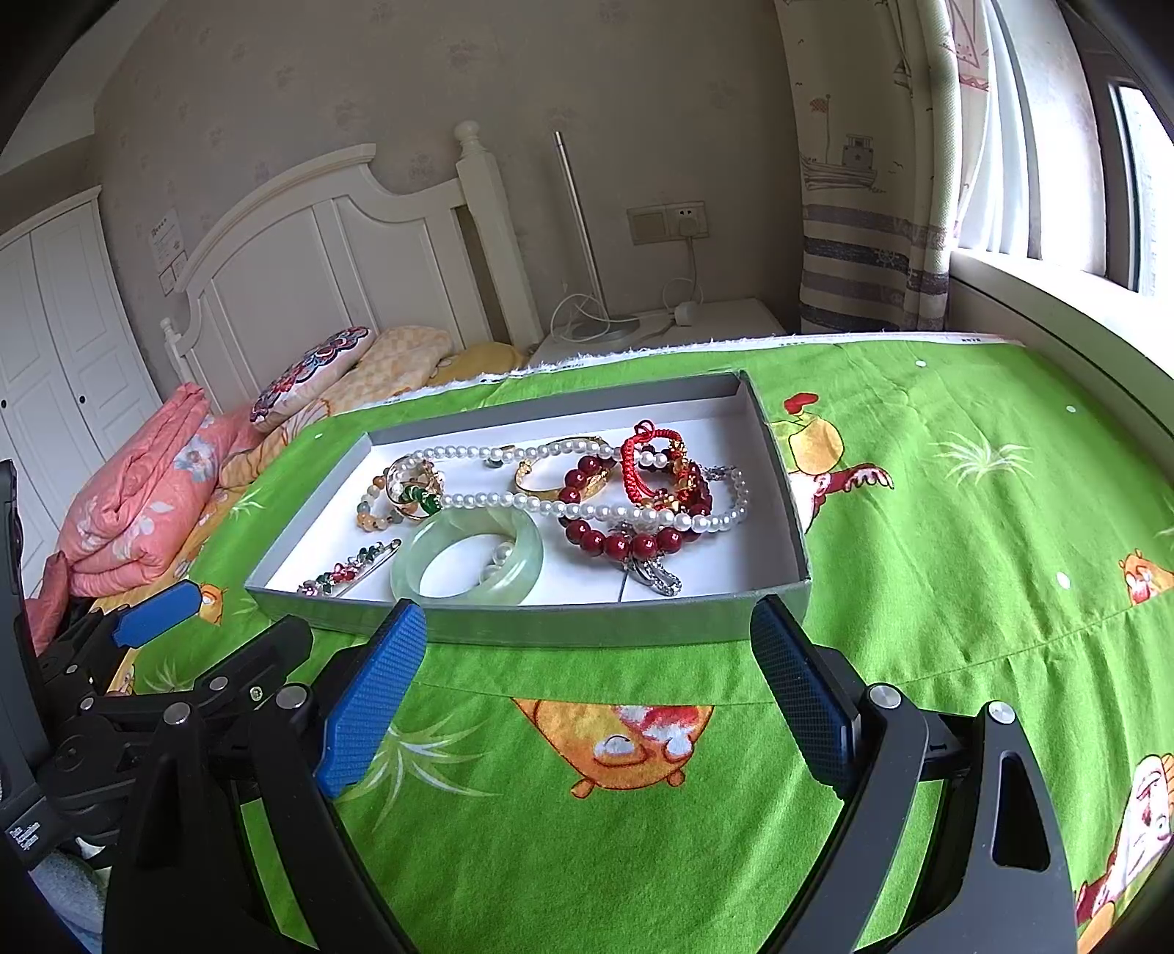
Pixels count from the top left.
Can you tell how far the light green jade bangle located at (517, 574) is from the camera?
191 mm
